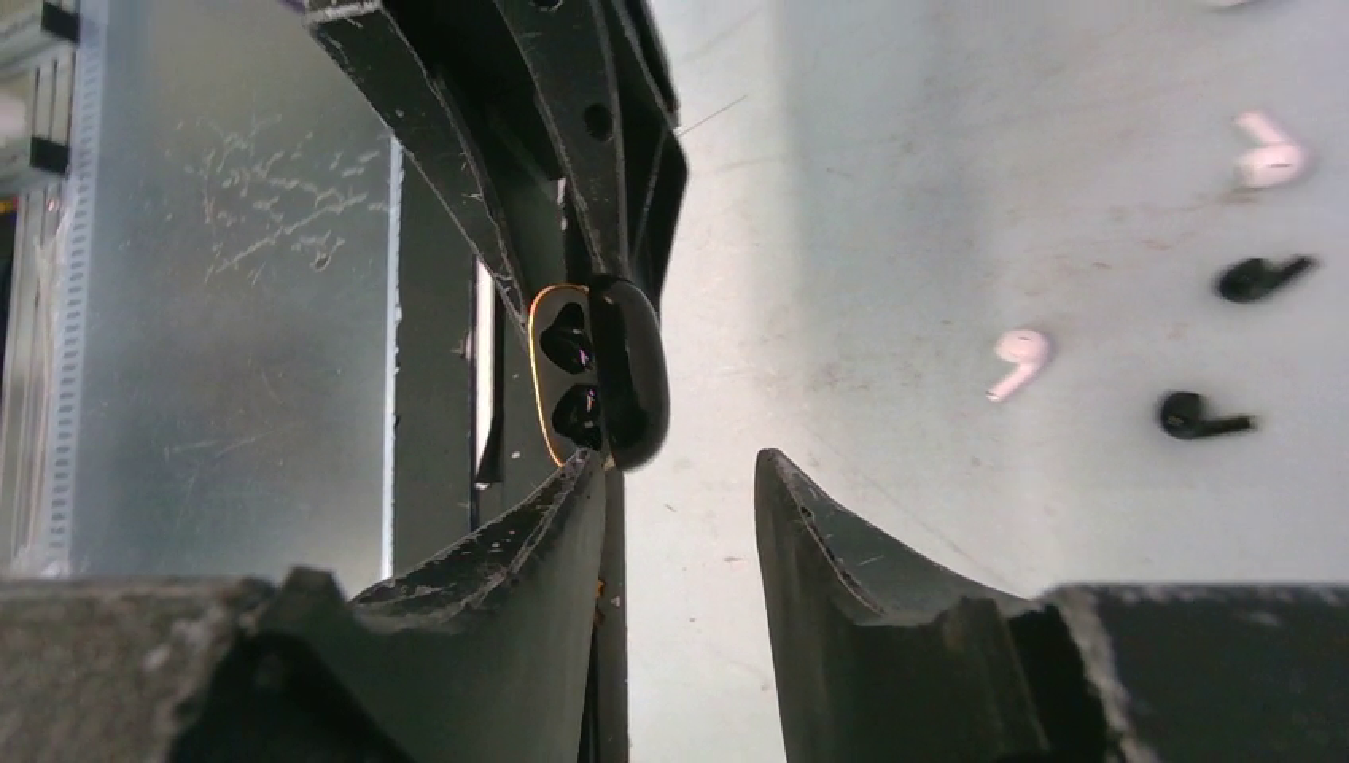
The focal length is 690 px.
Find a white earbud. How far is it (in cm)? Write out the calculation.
Location: (1023, 345)
Edges: (1015, 390), (1026, 329)
Span in pixels = sqrt((1026 - 1015)^2 + (390 - 329)^2) = 62 px
True span: about 2.5 cm
Distance = focal length * true span / span in pixels = 690 * 2.5 / 62 = 27.8 cm
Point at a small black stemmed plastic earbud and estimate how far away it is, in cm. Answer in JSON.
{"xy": [1182, 420], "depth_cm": 25.3}
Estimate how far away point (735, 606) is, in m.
0.323
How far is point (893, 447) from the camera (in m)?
0.301
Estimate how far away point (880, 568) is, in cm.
8.3
